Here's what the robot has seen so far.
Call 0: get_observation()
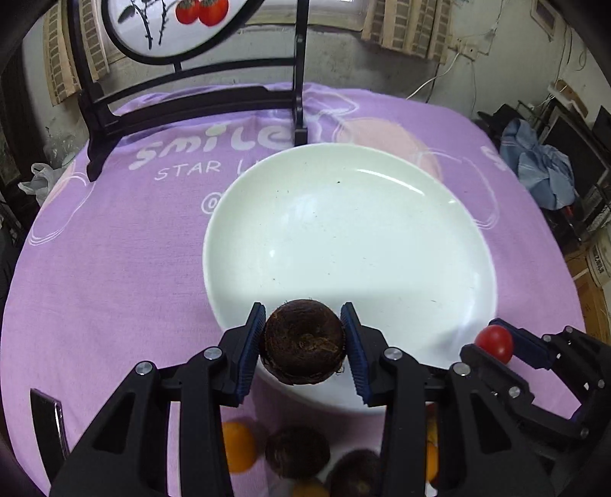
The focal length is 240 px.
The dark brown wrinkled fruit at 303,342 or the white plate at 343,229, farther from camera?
white plate
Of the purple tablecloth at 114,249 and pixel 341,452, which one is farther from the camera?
purple tablecloth at 114,249
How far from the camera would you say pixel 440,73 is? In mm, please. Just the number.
675
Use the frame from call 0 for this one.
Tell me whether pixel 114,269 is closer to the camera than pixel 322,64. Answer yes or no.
Yes.
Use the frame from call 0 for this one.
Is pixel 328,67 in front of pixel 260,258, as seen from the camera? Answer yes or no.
No.
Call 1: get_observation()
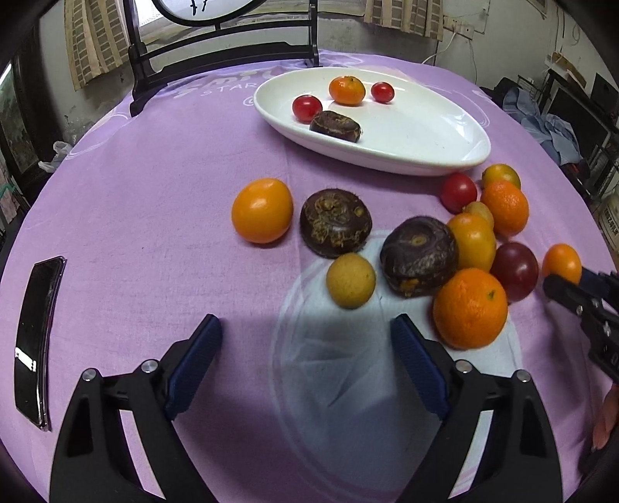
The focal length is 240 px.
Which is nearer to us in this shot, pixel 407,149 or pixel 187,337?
pixel 187,337
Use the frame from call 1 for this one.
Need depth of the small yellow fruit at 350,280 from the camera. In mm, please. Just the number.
109
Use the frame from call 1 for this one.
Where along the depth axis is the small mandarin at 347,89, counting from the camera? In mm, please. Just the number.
219
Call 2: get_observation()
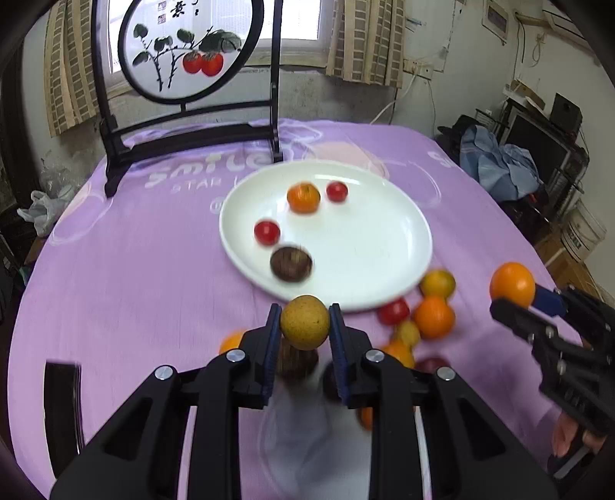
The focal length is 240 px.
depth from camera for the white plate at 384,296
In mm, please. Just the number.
199
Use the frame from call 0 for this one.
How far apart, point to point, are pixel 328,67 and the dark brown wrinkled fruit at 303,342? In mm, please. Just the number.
1001
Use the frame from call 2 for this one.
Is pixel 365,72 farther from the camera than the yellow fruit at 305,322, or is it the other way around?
pixel 365,72
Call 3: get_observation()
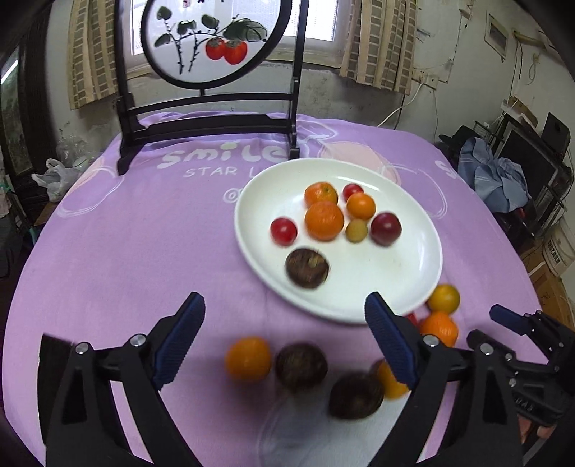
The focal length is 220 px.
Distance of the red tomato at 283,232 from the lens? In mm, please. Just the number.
230
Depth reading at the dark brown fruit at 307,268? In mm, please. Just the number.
200
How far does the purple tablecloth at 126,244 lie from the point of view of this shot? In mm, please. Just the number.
227
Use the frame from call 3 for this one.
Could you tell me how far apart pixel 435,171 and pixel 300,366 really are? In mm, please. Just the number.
484
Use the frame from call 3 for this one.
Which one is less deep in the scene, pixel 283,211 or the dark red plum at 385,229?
dark red plum at 385,229
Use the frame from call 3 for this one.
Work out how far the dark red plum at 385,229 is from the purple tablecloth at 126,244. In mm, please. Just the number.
314
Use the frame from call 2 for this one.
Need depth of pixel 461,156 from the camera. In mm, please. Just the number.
859
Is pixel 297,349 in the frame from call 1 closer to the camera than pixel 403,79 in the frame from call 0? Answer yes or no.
Yes.
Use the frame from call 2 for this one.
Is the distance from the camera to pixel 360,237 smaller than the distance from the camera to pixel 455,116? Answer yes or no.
Yes.
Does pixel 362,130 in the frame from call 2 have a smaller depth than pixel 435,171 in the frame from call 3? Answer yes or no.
No.
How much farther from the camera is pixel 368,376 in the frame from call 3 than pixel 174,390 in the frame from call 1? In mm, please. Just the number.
76
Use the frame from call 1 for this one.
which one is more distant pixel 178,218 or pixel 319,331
pixel 178,218
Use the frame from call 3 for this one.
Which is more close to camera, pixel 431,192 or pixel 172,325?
pixel 172,325
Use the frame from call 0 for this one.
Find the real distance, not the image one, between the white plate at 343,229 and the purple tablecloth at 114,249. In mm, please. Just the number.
238
